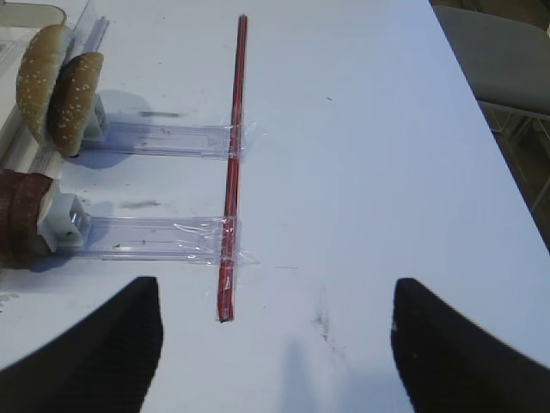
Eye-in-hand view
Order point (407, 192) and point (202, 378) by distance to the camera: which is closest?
point (202, 378)
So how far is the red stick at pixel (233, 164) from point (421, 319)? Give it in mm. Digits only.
279
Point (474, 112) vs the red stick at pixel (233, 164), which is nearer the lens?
red stick at pixel (233, 164)
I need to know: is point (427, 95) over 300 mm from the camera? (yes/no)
Yes.
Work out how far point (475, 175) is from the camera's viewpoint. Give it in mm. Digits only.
379
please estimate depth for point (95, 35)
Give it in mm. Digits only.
464
